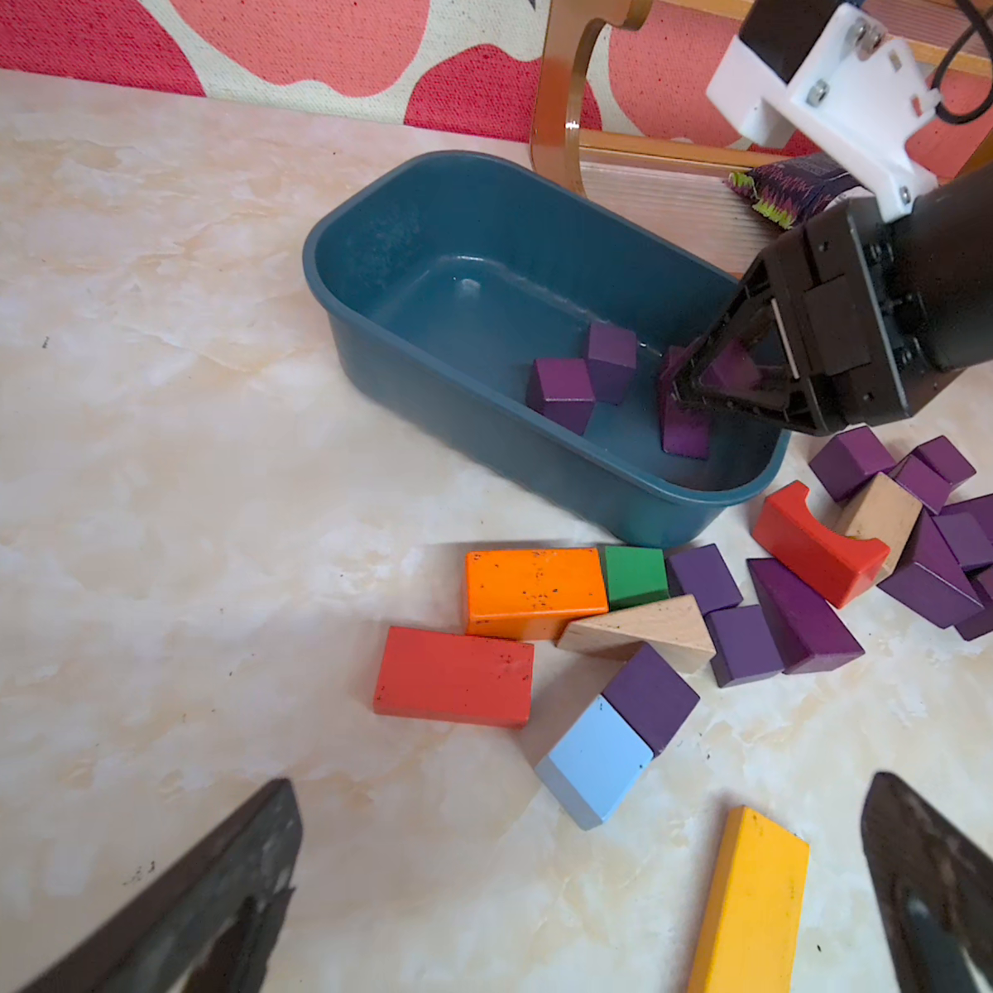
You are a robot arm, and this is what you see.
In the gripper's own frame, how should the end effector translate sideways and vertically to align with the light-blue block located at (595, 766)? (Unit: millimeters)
right: 7; down: 87
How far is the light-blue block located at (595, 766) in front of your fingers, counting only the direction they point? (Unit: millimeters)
74
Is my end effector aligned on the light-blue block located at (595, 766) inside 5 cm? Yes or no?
no
